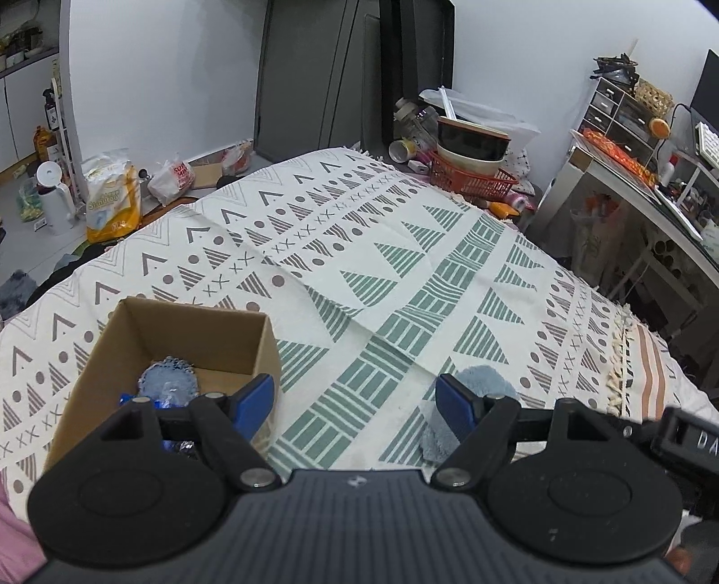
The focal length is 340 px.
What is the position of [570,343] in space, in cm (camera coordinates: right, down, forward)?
(31.8, 6.6, 42.1)

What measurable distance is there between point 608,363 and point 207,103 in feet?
5.352

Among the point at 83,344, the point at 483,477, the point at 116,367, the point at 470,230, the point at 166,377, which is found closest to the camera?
the point at 483,477

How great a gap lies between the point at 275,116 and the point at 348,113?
0.444 m

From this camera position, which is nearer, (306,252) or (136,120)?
(306,252)

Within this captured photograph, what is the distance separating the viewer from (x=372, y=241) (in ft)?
1.652

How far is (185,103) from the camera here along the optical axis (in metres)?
1.100

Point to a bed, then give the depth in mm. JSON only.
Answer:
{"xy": [405, 252], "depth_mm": 496}

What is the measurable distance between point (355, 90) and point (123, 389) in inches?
49.73

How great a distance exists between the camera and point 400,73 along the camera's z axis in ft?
2.200

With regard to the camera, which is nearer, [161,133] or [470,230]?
[470,230]

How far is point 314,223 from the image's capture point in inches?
20.24

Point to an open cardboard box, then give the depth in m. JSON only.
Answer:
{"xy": [135, 346], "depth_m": 0.281}

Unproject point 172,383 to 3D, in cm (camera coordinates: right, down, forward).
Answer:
(-17.1, 7.9, 27.2)

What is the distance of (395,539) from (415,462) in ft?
0.893

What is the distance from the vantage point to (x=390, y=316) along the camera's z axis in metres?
0.392

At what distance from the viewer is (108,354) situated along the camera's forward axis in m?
0.233

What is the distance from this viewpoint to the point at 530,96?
2.511ft

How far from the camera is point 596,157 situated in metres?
0.446
